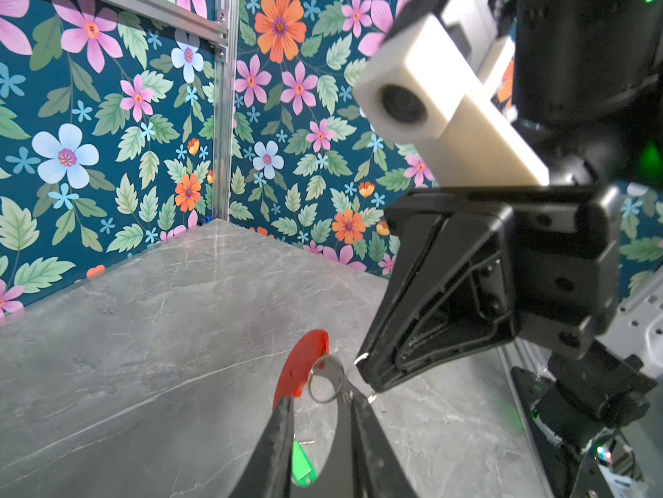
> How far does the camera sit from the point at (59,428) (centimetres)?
roughly 27.4 cm
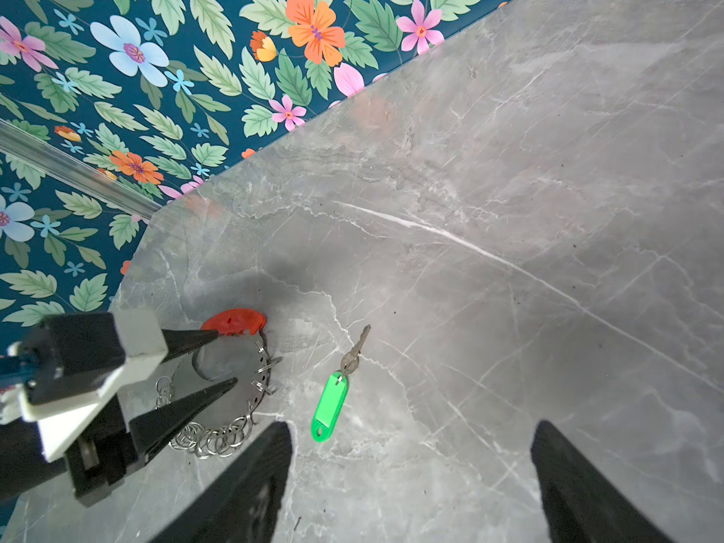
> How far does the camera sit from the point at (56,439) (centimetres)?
roughly 19.9 cm
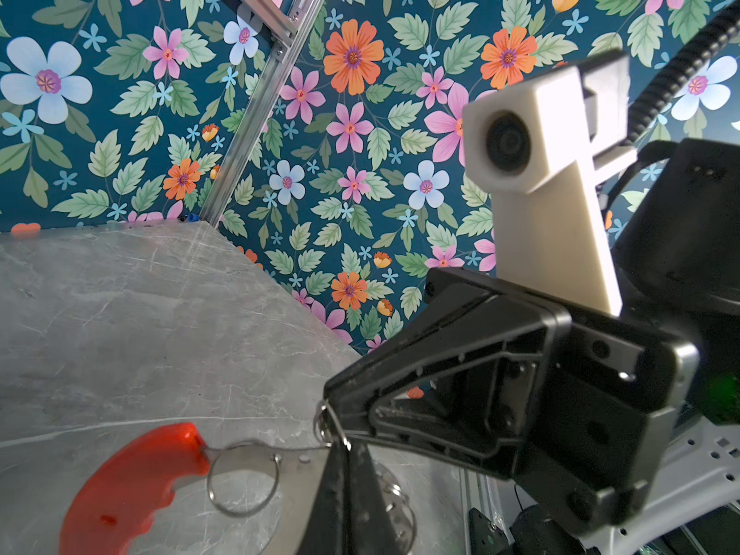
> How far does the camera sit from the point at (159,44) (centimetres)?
roughly 41.7 cm
